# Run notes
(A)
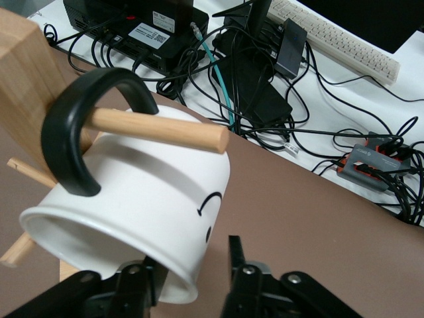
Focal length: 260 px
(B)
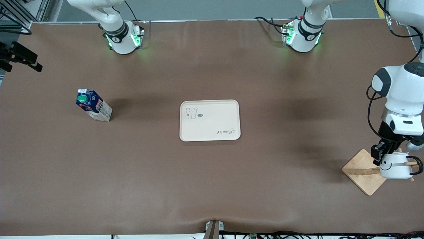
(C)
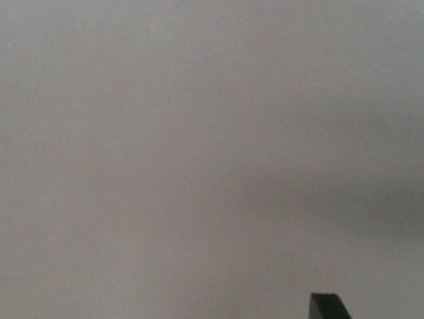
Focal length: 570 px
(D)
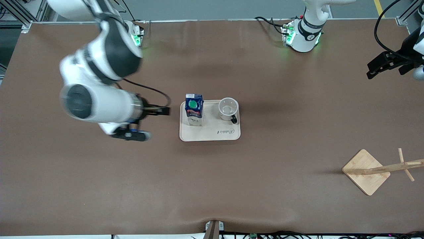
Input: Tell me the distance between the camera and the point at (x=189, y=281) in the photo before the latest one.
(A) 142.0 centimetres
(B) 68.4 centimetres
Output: B
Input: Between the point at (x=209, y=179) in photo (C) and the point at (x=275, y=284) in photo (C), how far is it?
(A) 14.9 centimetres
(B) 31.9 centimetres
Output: A
